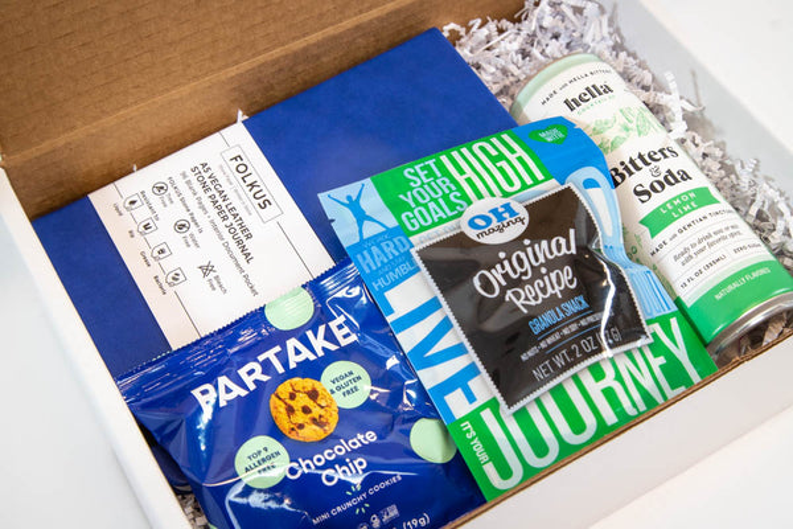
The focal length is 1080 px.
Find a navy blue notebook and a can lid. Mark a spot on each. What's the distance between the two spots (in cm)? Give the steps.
Navy blue notebook: pixel (307, 168), depth ≈ 53.5 cm
Can lid: pixel (546, 78), depth ≈ 53.6 cm
Difference across the image ≈ 12.6 cm
Depth difference = 53.6 − 53.5 = 0.1 cm
Total distance = √(difference across the image² + depth difference²) = √(12.6² + 0.1²) = 12.6 cm
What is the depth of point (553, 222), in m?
0.485
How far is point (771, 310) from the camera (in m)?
0.477
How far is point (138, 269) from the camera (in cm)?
51.4
